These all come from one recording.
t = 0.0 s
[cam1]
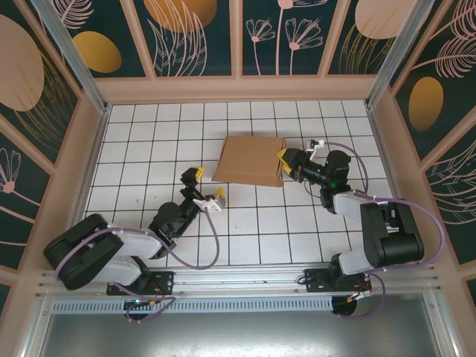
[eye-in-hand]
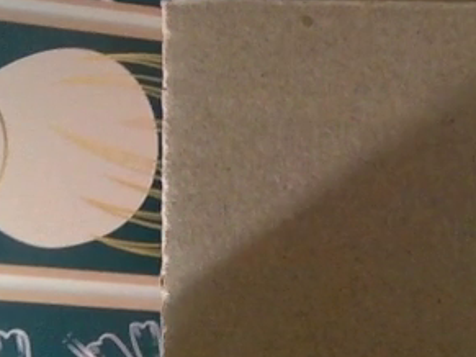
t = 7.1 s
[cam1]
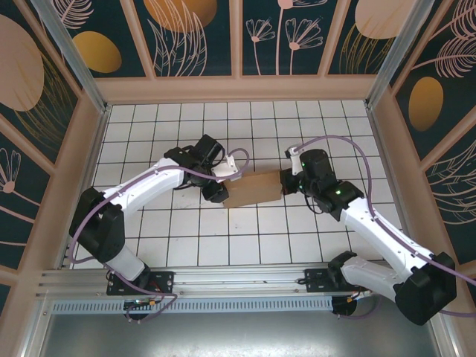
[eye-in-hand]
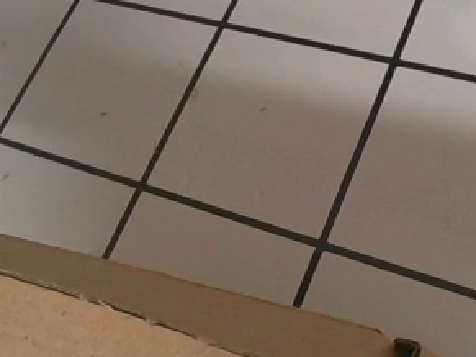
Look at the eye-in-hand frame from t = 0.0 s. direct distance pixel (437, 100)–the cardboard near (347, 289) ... 2.3 centimetres
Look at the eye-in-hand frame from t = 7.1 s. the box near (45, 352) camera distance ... 12.3 centimetres
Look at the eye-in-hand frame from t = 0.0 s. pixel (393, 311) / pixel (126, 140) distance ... 80.4 centimetres
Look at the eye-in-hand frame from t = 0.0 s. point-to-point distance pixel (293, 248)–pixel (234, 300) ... 0.9 centimetres
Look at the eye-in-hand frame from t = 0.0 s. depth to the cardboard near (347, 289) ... 7.2 centimetres
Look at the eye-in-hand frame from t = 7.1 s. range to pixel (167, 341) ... 10.9 centimetres
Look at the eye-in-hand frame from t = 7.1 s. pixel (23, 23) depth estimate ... 40.9 centimetres
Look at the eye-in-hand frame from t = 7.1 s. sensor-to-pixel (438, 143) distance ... 29.1 centimetres
